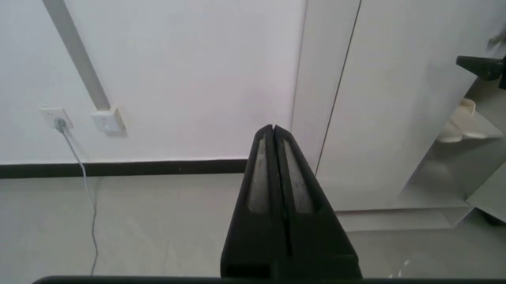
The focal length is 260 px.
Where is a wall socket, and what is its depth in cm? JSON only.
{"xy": [51, 113], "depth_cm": 71.2}
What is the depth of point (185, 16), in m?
0.578
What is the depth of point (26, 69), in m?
0.632
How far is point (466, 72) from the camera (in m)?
0.421
